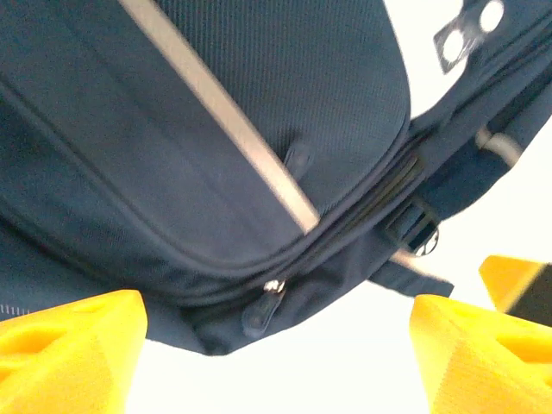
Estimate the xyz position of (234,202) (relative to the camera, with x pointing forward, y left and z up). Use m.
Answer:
(0.152, 0.017, 0.002)

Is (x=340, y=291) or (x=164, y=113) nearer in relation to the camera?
(x=164, y=113)

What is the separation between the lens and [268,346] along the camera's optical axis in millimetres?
227

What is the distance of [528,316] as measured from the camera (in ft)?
0.407

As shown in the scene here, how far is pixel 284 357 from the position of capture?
0.766ft

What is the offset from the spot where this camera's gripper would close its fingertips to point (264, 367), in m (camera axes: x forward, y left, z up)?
(0.135, 0.008, -0.074)

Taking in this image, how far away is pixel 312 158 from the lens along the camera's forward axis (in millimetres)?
163

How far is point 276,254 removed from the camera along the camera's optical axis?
172mm

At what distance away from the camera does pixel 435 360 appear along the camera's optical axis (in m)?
0.081

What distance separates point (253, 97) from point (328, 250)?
97 mm

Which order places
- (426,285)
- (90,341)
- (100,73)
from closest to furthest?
(90,341) < (100,73) < (426,285)

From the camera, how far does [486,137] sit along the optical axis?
24.6 cm

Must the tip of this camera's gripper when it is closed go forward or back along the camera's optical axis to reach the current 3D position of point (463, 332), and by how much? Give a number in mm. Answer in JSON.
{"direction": "back", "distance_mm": 23}

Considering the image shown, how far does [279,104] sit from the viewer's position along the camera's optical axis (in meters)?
0.149

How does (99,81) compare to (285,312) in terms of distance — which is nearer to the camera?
(99,81)

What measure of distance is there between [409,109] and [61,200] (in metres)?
0.177

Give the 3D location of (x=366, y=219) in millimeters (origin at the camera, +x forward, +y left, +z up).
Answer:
(202, -56, -8)

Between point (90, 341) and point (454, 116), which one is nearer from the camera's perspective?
point (90, 341)

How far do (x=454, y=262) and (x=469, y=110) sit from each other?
0.424 feet

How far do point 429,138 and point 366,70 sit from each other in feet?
0.258

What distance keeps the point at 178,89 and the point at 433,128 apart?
0.164 meters

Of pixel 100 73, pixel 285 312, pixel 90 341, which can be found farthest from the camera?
pixel 285 312

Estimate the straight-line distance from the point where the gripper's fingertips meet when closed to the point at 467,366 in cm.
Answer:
4.5

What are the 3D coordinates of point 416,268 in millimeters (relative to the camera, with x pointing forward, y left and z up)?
(266, -113, -49)

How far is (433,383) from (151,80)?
0.437 ft

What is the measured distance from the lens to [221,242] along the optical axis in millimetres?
157

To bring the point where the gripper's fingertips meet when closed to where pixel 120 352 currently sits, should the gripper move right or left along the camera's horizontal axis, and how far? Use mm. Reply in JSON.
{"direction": "left", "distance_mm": 39}
